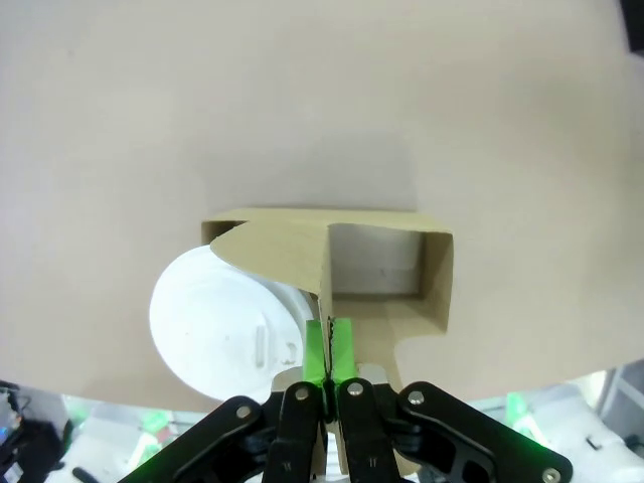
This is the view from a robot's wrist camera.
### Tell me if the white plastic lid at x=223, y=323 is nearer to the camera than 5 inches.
No.

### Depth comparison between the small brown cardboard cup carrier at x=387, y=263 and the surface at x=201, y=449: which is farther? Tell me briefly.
Probably the small brown cardboard cup carrier at x=387, y=263.

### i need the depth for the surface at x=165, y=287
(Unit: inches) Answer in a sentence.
I'd say 6.8 inches.

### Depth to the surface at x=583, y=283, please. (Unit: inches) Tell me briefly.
Roughly 14.8 inches.

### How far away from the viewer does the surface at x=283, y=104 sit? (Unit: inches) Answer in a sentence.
It's about 12.9 inches away.

